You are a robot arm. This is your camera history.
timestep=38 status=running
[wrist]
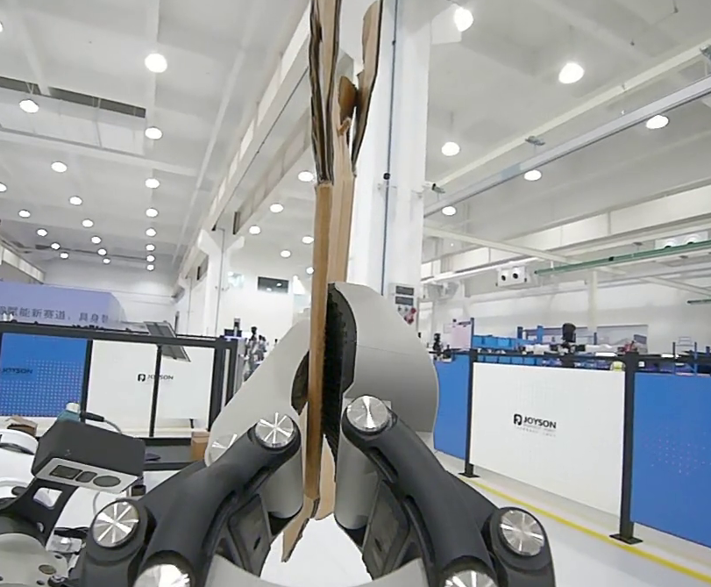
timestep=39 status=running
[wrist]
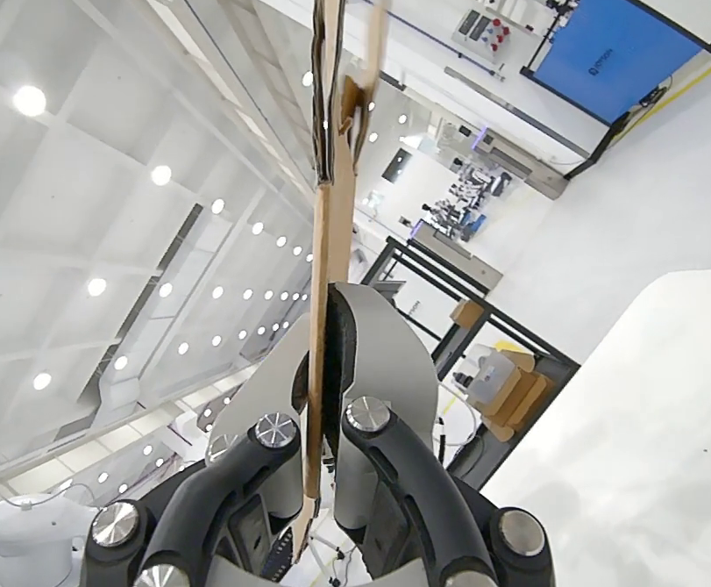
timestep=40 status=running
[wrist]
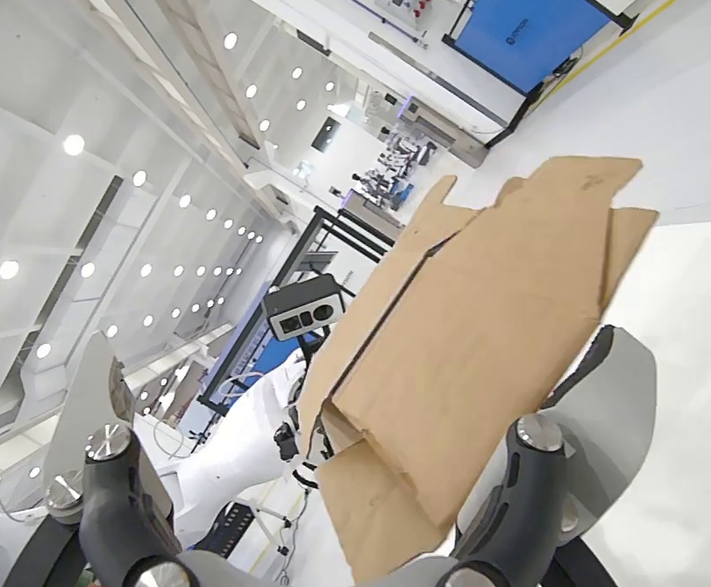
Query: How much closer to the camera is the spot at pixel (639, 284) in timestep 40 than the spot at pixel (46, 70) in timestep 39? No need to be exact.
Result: 2.6 m
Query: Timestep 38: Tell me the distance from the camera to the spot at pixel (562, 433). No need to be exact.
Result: 3.0 m
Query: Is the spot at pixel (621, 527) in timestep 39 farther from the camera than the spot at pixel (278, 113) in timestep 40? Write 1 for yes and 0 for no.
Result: 0
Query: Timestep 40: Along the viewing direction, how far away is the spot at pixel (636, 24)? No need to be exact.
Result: 2.8 m
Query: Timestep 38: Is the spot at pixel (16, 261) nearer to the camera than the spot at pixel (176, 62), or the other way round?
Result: the spot at pixel (176, 62)
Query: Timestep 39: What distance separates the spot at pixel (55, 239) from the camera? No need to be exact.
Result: 3.7 m
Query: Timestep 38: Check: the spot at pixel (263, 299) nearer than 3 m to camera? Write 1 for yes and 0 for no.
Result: 0
